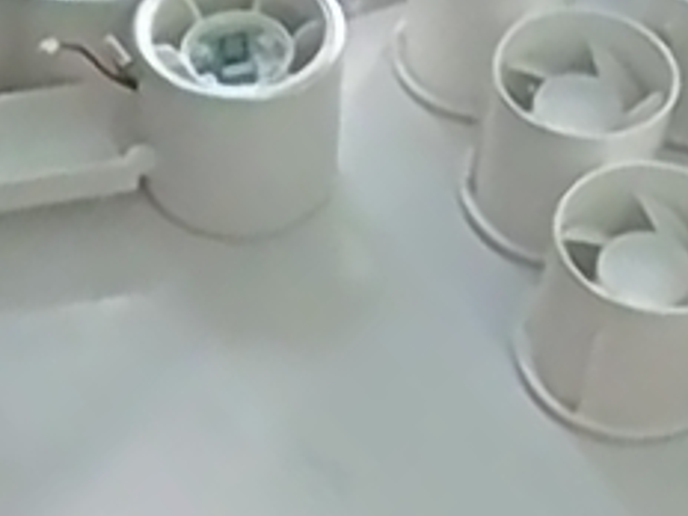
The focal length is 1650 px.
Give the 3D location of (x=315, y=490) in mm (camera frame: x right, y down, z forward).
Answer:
(-7, 61, 433)

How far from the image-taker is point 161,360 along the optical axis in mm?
459

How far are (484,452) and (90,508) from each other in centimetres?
10.4

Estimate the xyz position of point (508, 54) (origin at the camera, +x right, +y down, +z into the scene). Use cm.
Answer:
(4.6, -5.7, 46.6)

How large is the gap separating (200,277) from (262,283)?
18mm

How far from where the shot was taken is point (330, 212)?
19.05 inches

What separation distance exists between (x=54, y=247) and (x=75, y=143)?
31mm

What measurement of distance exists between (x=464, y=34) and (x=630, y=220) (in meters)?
0.091

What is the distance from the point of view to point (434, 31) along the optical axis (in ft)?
1.675

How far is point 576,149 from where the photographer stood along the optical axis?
1.464 ft

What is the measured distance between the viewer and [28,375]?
0.455 meters

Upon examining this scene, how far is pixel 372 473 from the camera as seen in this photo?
436 mm

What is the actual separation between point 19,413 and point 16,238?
56mm

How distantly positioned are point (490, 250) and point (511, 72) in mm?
50

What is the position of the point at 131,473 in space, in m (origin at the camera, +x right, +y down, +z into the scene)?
(-0.056, 0.057, 0.437)

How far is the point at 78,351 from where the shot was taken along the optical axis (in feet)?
1.513

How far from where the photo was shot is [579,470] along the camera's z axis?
17.04 inches

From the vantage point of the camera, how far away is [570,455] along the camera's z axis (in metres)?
0.435
